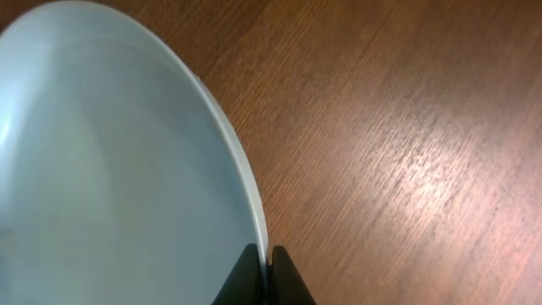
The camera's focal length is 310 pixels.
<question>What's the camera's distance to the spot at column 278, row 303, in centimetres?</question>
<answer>6.2</answer>
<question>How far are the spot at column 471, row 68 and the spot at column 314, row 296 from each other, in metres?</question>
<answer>0.210</answer>
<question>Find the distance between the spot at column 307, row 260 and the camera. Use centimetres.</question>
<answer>22.0</answer>
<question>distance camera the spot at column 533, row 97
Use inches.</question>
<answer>10.0</answer>
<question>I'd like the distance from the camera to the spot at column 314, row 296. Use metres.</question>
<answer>0.222</answer>
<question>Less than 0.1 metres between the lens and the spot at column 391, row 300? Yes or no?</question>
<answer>No</answer>
